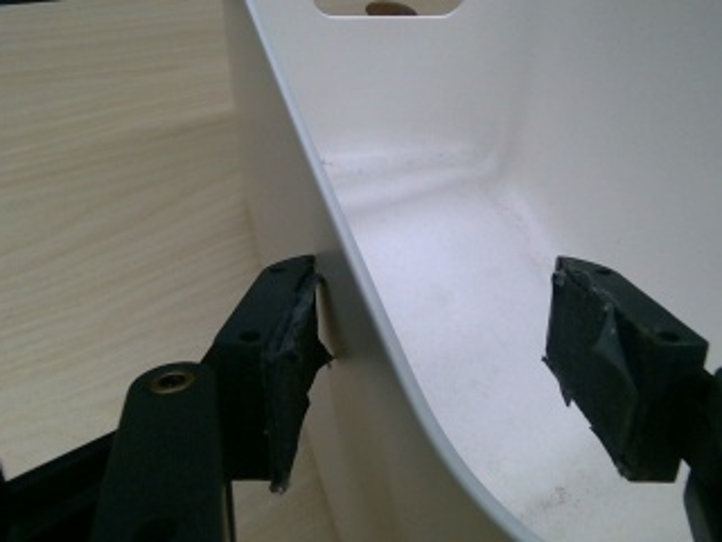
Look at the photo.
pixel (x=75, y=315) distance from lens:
9.0 in.
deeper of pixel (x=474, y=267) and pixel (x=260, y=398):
Pixel (x=474, y=267).
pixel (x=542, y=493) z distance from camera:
7.6 in.
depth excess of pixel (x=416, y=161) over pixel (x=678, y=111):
3.5 in.
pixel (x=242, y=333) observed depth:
3.0 in.
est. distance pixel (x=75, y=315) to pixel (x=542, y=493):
8.5 in.
